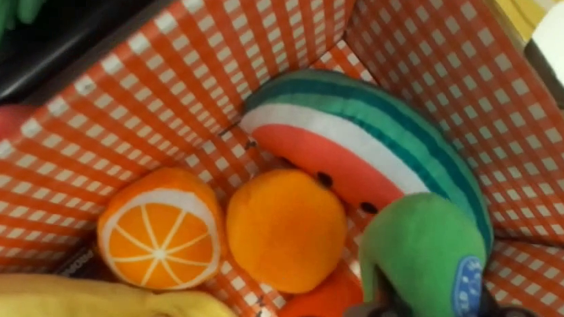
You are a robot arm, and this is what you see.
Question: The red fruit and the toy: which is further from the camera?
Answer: red fruit

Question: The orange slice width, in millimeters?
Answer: 52

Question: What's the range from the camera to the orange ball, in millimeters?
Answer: 211

